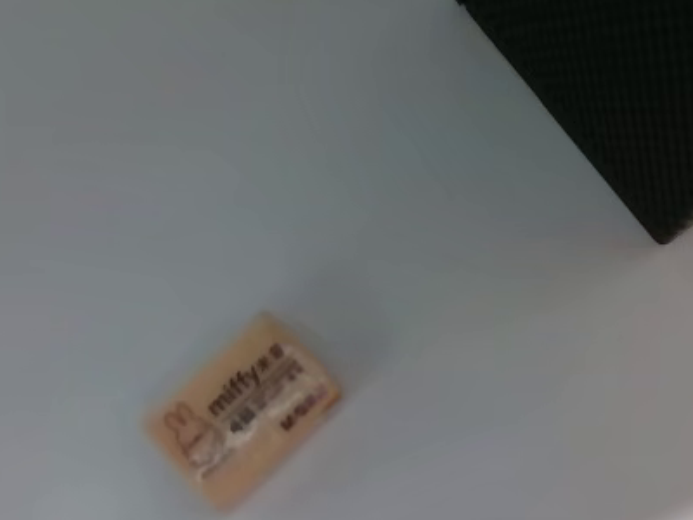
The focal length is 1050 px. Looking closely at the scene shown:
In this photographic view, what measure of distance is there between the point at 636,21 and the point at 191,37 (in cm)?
10.0

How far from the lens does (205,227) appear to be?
0.699ft

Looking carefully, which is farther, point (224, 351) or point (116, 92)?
point (116, 92)

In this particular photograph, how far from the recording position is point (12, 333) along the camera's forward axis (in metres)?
0.207

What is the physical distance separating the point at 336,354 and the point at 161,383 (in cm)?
3.4

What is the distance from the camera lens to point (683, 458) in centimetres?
19.6

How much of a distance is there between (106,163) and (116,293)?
2.8cm

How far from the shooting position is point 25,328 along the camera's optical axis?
207mm

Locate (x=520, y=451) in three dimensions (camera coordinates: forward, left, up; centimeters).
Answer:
(19.8, -3.3, -3.6)

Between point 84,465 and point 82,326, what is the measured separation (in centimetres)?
2.7

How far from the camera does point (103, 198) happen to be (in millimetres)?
216

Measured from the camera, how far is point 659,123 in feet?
0.590

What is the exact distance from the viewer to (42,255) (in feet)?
0.696

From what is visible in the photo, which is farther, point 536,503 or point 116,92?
point 116,92

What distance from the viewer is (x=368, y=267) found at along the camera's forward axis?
0.688 feet

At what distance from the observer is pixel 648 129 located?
184mm

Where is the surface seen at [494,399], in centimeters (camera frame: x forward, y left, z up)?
(20.1, -2.9, -2.7)

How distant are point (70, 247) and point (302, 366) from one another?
5.5 cm

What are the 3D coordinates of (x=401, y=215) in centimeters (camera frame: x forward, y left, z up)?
(21.3, -1.1, 0.9)

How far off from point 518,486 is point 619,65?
0.079 metres
